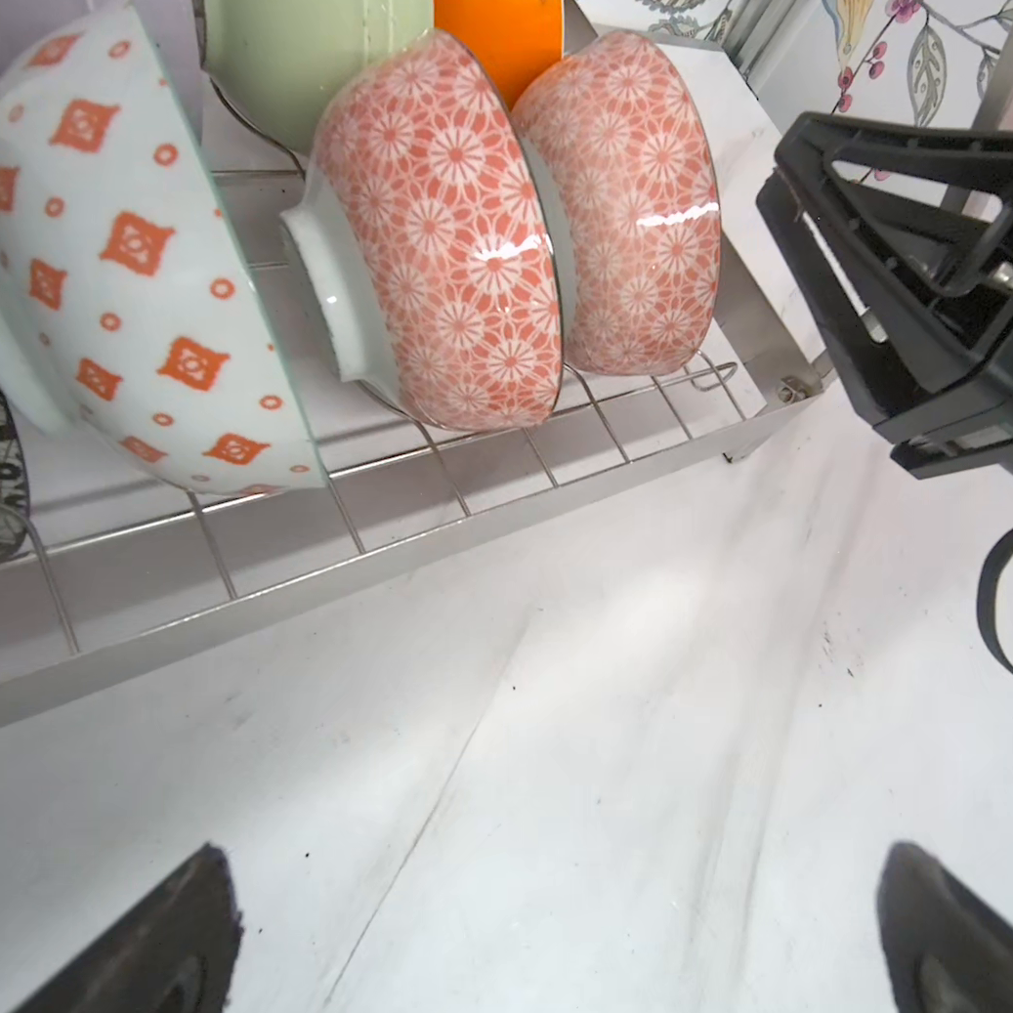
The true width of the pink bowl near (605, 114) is five centimetres.
